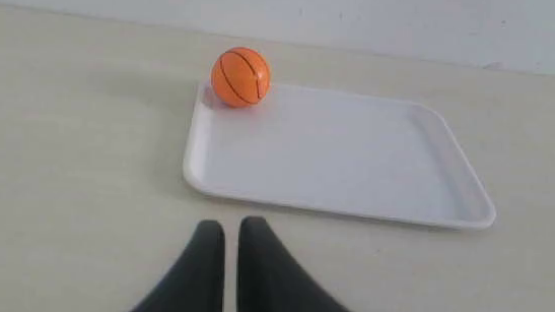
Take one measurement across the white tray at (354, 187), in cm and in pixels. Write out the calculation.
Physical size ≈ 26.2 cm
Opposite edges: (190, 131), (474, 171)
Size in the image = √((474 - 190)² + (171 - 131)²) = 287 px
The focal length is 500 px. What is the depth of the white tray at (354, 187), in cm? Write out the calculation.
Distance from the camera = focal length · physical size / size in the image = 500 · 26.2 / 287 = 45.6 cm
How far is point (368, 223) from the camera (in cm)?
39.6
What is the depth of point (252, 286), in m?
0.090
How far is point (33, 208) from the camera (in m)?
0.360
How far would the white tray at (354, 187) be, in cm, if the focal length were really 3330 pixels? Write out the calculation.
Distance from the camera = focal length · physical size / size in the image = 3330 · 26.2 / 287 = 304.0 cm
